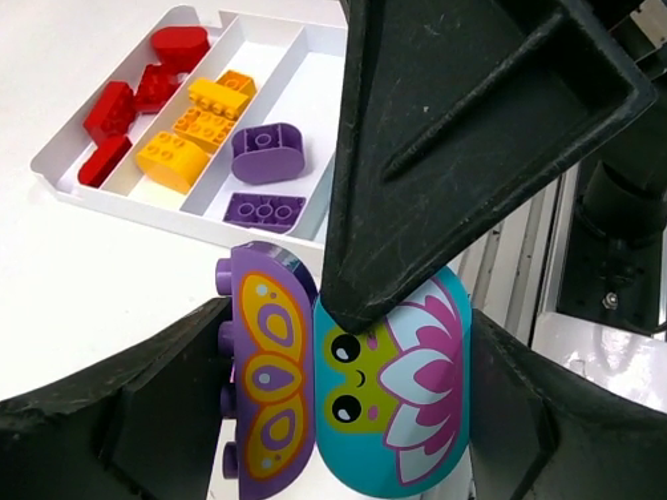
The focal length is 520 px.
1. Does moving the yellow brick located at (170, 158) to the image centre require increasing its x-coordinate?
yes
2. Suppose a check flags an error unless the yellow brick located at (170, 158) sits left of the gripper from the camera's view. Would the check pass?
yes
